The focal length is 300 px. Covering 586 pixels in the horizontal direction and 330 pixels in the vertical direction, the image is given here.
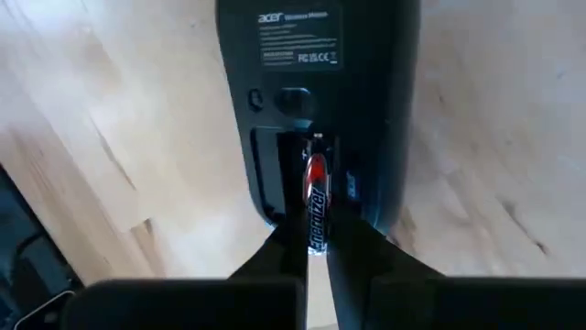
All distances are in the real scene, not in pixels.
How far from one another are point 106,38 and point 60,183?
0.125m

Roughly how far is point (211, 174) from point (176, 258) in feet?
0.239

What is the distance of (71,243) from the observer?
0.786 feet

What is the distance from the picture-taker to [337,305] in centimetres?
8.3

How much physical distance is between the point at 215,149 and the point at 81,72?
3.89 inches

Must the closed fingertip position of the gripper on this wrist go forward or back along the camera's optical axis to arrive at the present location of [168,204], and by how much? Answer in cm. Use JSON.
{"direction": "forward", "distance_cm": 6.8}

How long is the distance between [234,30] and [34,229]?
281 millimetres

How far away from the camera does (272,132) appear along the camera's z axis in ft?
0.317

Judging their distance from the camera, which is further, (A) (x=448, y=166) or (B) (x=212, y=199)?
(B) (x=212, y=199)

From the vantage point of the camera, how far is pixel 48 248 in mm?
255

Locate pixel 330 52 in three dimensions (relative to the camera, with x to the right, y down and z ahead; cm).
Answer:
(1.0, -3.1, 8.1)

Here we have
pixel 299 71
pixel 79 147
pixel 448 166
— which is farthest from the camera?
pixel 79 147

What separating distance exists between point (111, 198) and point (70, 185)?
4.2 centimetres

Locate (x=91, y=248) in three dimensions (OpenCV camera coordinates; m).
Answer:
(-0.157, 0.064, 0.230)

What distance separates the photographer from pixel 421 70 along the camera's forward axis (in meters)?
0.101

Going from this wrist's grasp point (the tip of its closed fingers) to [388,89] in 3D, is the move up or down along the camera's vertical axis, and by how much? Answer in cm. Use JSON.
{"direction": "up", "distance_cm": 4.0}

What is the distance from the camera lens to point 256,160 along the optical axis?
0.103 metres

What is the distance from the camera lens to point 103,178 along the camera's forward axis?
0.638ft

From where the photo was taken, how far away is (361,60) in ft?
0.262

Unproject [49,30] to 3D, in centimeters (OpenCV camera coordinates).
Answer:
(-14.0, -7.8, 17.1)

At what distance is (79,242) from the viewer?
0.768 feet

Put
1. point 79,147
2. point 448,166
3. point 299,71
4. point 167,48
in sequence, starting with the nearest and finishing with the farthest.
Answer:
point 299,71
point 448,166
point 167,48
point 79,147

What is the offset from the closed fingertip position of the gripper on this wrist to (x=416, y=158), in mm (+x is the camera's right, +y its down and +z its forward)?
(36, -22, 2)

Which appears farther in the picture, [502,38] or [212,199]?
[212,199]

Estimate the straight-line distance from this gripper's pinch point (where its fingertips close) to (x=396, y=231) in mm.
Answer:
37

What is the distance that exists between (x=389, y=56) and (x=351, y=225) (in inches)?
1.82

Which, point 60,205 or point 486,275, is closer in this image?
point 486,275
